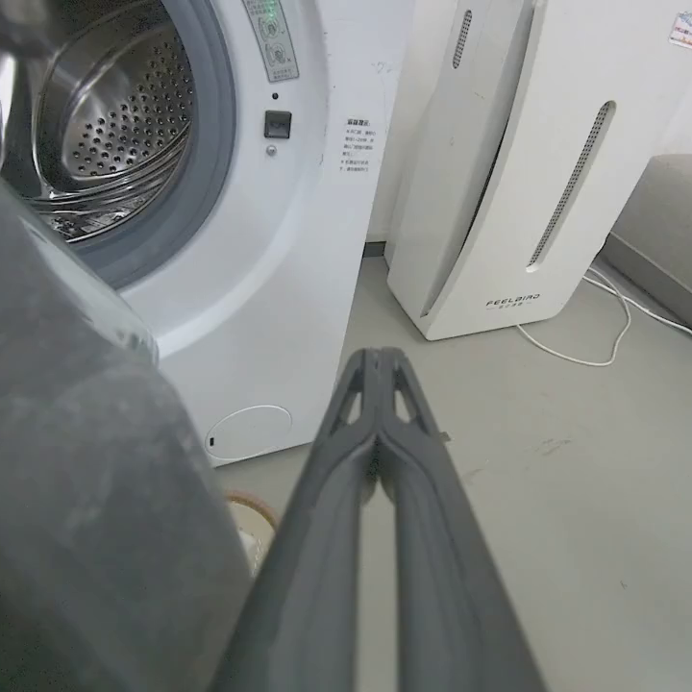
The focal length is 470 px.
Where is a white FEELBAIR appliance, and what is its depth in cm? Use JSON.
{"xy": [566, 70], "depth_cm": 62.6}
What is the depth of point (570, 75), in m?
0.631
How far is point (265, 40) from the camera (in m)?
0.346
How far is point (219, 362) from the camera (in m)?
0.516
